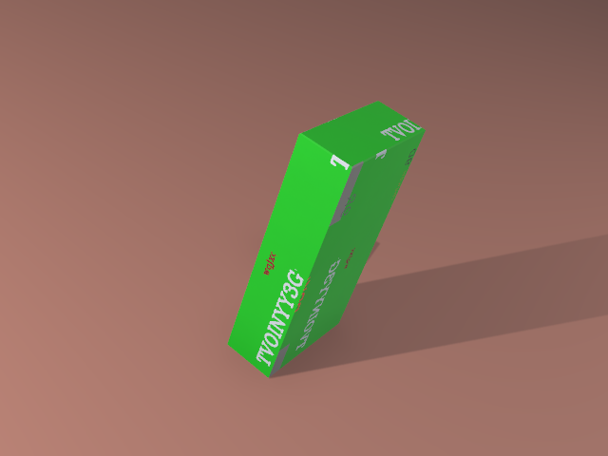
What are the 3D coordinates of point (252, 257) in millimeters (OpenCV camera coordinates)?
(-42, 24, 645)

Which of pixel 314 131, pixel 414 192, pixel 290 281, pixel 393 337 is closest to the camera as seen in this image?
pixel 314 131

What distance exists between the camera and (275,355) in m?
0.53

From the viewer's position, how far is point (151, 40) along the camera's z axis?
89.9 cm

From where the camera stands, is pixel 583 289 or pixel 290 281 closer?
pixel 290 281

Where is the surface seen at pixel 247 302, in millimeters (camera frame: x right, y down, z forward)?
(-38, 50, 532)

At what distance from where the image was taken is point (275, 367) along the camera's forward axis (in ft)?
1.79

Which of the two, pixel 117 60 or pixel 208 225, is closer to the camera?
pixel 208 225

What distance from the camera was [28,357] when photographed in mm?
500

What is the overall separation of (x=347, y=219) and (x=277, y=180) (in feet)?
0.88

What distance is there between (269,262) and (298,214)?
46mm

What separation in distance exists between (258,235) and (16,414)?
0.872ft

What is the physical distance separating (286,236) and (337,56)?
1.898 ft

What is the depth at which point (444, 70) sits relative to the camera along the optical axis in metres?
1.09

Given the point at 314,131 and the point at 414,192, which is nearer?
the point at 314,131

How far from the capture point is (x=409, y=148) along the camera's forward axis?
0.51 m

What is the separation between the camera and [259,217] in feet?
2.27

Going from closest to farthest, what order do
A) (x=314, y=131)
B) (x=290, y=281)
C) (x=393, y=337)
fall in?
(x=314, y=131) → (x=290, y=281) → (x=393, y=337)

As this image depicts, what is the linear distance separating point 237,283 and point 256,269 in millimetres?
102

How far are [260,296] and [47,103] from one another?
1.116ft

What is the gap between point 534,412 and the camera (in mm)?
599

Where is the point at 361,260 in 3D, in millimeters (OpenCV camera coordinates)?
(41, 23, 563)

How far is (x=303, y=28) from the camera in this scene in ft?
3.47
